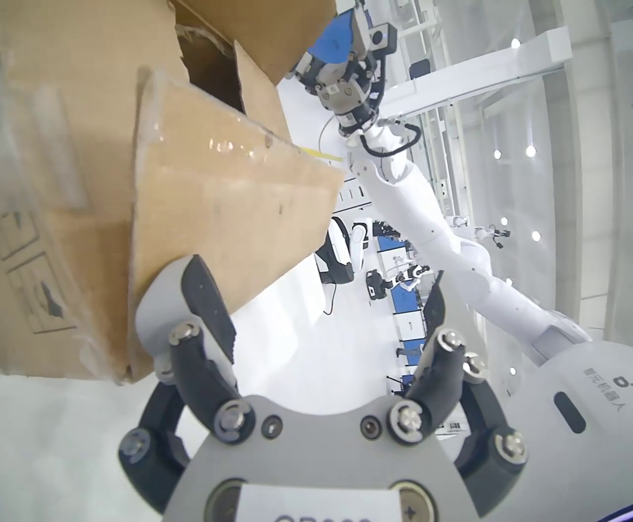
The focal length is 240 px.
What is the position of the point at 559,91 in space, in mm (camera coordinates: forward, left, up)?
(4379, -4975, 3599)

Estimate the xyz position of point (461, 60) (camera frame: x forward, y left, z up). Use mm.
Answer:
(5279, -3299, 4815)

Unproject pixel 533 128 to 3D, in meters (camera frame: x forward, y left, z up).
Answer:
(5.035, -4.841, 3.068)

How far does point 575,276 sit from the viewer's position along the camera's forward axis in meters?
4.902

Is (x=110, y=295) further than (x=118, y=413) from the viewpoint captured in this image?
No

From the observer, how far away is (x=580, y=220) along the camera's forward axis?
14.831ft

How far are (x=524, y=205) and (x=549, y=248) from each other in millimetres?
1216

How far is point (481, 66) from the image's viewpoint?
489.6 centimetres

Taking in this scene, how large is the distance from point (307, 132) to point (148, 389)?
3578 mm

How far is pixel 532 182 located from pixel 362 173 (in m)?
7.247

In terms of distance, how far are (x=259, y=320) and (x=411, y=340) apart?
6.947 m

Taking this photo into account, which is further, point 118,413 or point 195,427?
point 195,427

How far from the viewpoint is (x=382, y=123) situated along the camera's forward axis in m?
0.372

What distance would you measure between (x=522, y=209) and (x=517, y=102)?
257.8 cm

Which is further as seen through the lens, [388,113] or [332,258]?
[388,113]

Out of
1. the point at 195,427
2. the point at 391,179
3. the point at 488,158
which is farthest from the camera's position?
the point at 488,158

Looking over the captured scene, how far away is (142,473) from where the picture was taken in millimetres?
60

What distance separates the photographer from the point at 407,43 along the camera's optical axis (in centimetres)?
562.1

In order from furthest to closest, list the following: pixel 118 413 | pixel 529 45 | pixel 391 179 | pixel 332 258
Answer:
pixel 529 45 → pixel 332 258 → pixel 391 179 → pixel 118 413

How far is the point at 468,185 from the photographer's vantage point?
6.713 metres

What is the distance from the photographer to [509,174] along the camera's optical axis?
5935mm

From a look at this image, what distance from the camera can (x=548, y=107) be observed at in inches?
185.28

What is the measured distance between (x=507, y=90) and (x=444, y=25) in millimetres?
2208
